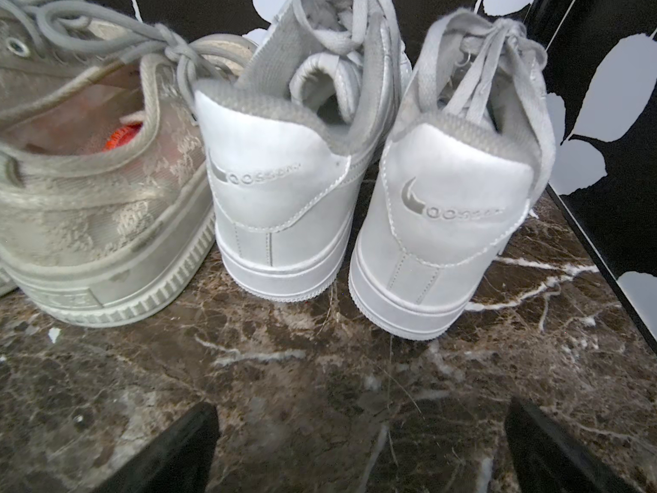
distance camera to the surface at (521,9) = 13.2 in
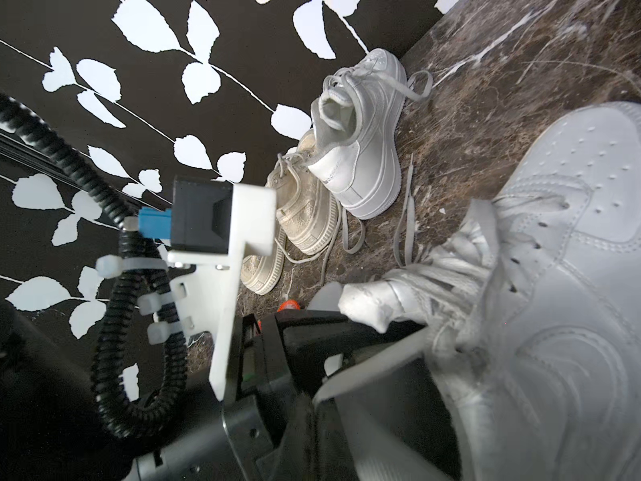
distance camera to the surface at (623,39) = 8.8 in
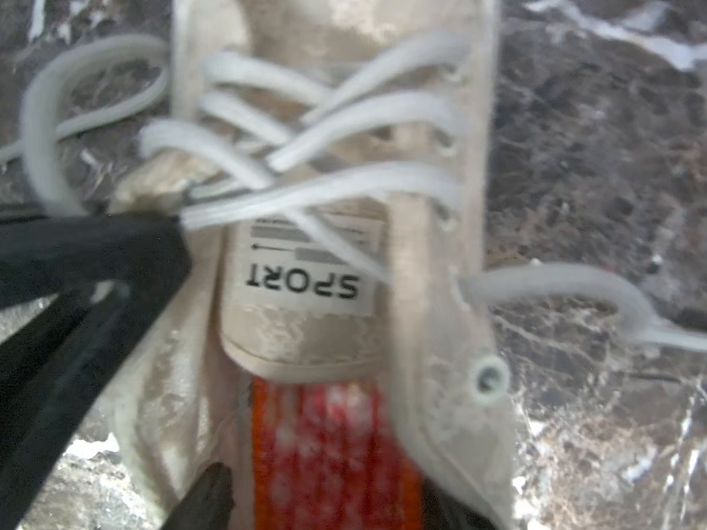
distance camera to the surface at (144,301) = 3.0 in
